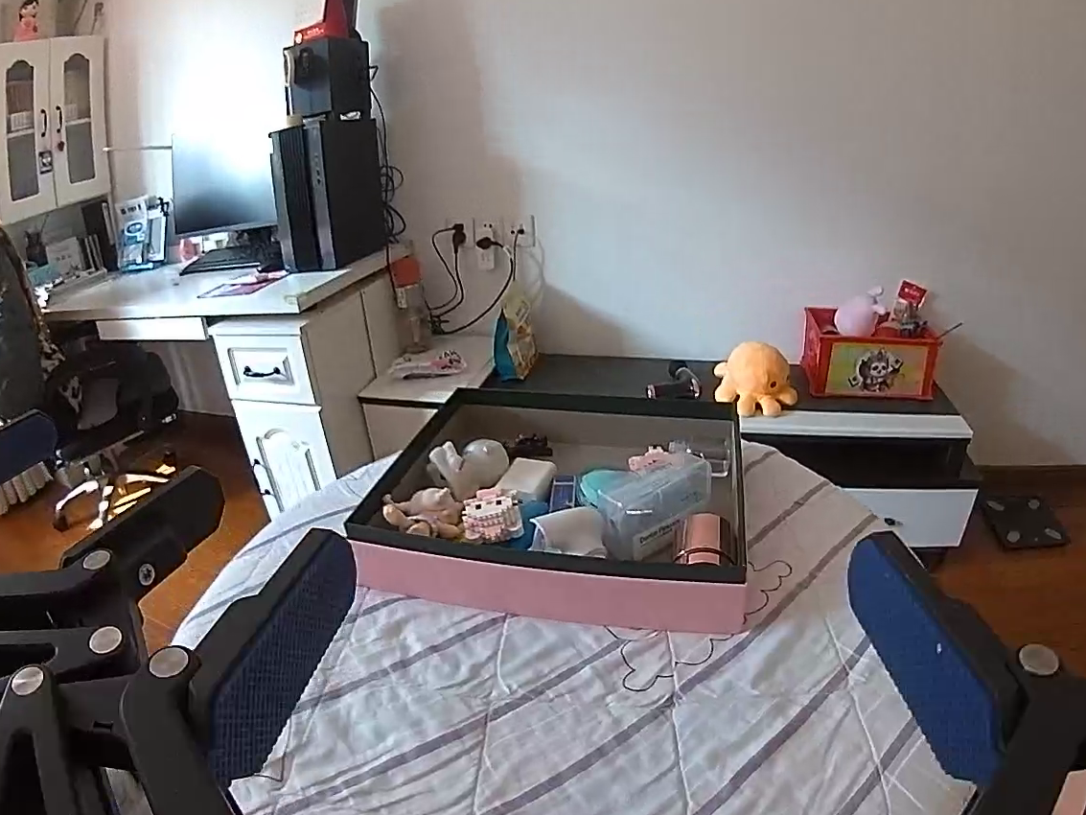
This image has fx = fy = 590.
Cutting a taut straight cable from the camera to each object, which object, the copper cylinder at [703, 538] or the yellow plush octopus, gets the longer cable?
(a) the copper cylinder
(b) the yellow plush octopus
(b) the yellow plush octopus
Before grasping, the arm should get the low dark cabinet at [801, 408] into the image centre. Should the camera yaw right or left?
(a) left
(b) right
(b) right
To make 'the yellow plush octopus is ___ the camera than the copper cylinder at [703, 538]' true, which would you put in the blank, farther from or closer to?
(a) closer to
(b) farther from
(b) farther from
If one sentence says the yellow plush octopus is not left of centre and another says the yellow plush octopus is not right of centre, which sentence is wrong, the first or the second?
(a) the second
(b) the first
(a) the second
